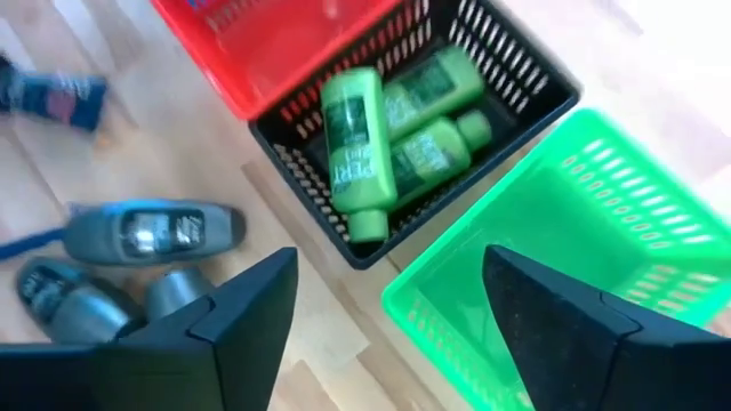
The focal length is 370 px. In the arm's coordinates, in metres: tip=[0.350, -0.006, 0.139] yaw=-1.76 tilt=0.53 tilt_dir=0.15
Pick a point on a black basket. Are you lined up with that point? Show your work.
Black basket: at (531, 95)
Where the gripper would land: (415, 263)
Gap right in the image ≈ 0.068 m
Gap up in the image ≈ 0.100 m
Image right, in the arm's axes = (cos(yaw), sin(yaw)) = (cos(-1.76), sin(-1.76)) = (-0.188, -0.982)
Image up, in the arm's axes = (-sin(yaw), cos(yaw)) = (0.982, -0.188)
Move = gap right × image right + gap up × image up = 0.068 × (-0.188, -0.982) + 0.100 × (0.982, -0.188) = (0.085, -0.086) m
New position = tip + move = (0.350, -0.006) + (0.085, -0.086) = (0.435, -0.092) m
Distance to move = √(0.085² + (-0.086)²) = 0.121 m
Lined up (within 0.02 m)? 0.121 ≥ 0.02, so no
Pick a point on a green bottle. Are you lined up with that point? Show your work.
Green bottle: at (356, 126)
Where the gripper would land: (415, 263)
Gap right in the image ≈ -0.032 m
Gap up in the image ≈ 0.074 m
Image right, in the arm's axes = (cos(yaw), sin(yaw)) = (cos(-1.76), sin(-1.76)) = (-0.188, -0.982)
Image up, in the arm's axes = (-sin(yaw), cos(yaw)) = (0.982, -0.188)
Move = gap right × image right + gap up × image up = -0.032 × (-0.188, -0.982) + 0.074 × (0.982, -0.188) = (0.079, 0.018) m
New position = tip + move = (0.350, -0.006) + (0.079, 0.018) = (0.429, 0.012) m
Distance to move = √(0.079² + 0.018²) = 0.081 m
Lined up (within 0.02 m)? 0.081 ≥ 0.02, so no
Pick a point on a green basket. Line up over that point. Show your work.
Green basket: at (587, 209)
Where the gripper would land: (415, 263)
Gap right in the image ≈ 0.107 m
Gap up in the image ≈ 0.034 m
Image right, in the arm's axes = (cos(yaw), sin(yaw)) = (cos(-1.76), sin(-1.76)) = (-0.188, -0.982)
Image up, in the arm's axes = (-sin(yaw), cos(yaw)) = (0.982, -0.188)
Move = gap right × image right + gap up × image up = 0.107 × (-0.188, -0.982) + 0.034 × (0.982, -0.188) = (0.013, -0.111) m
New position = tip + move = (0.350, -0.006) + (0.013, -0.111) = (0.363, -0.117) m
Distance to move = √(0.013² + (-0.111)²) = 0.112 m
Lined up to begin with (within 0.02 m)? 0.112 ≥ 0.02, so no
